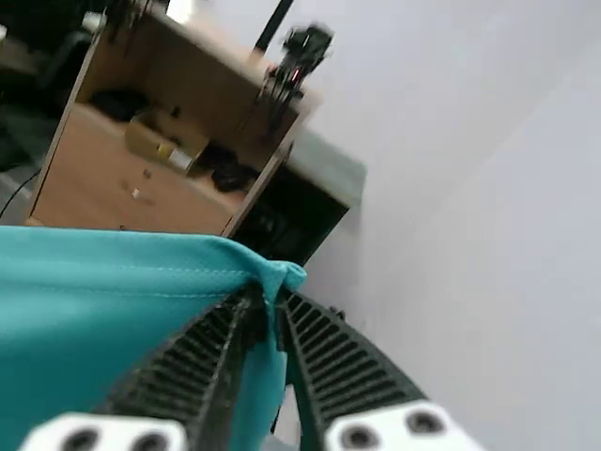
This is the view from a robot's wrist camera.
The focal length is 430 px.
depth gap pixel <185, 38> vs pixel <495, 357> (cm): 18.4
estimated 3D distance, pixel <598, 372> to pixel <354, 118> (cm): 110.7
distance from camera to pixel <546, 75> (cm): 134.9
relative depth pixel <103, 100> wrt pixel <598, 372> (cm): 37.7
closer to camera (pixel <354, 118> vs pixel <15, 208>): pixel <15, 208>
